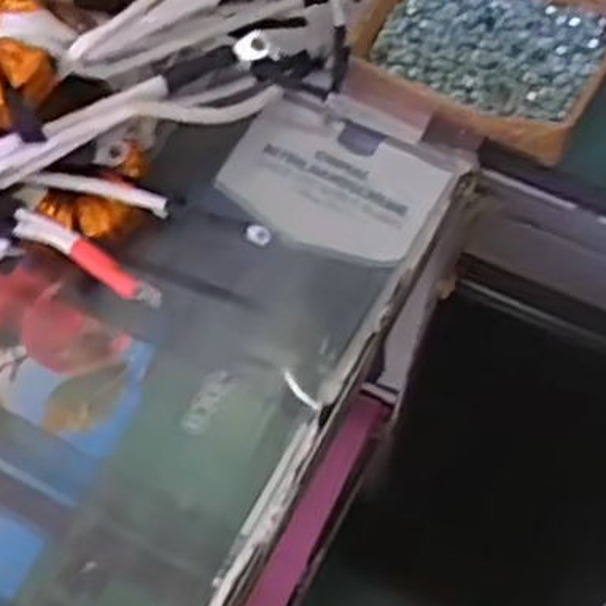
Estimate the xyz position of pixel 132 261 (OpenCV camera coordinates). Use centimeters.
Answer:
(-12.2, -2.9, 71.7)

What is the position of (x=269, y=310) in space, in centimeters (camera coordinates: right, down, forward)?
(-2.4, 0.7, 70.7)

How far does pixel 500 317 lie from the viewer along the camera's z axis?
1.301 metres

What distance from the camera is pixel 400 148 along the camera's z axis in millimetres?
774

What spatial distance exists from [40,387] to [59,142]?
0.160 metres

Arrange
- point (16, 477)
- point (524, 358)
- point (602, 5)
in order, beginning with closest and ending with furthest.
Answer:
1. point (16, 477)
2. point (602, 5)
3. point (524, 358)

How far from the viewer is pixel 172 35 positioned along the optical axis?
727 millimetres

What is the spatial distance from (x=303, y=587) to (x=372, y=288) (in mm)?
430

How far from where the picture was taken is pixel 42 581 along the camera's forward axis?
599mm

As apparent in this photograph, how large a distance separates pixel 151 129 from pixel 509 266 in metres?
0.316

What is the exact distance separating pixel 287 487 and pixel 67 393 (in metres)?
0.161

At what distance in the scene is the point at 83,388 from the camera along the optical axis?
2.183 feet

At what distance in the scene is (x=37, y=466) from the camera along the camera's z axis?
63.8cm

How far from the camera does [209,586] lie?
0.597 m

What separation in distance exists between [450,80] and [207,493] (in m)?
0.376

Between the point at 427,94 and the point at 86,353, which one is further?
the point at 427,94

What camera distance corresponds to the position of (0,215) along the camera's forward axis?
26.75 inches

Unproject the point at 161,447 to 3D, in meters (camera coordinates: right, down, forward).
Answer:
(-0.092, 0.094, 0.640)

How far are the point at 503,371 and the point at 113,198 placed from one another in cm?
79.5

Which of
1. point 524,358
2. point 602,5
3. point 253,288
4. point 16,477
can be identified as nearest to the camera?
point 16,477

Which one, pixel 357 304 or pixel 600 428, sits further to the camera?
pixel 600 428

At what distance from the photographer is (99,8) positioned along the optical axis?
29.87 inches

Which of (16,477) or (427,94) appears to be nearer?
(16,477)
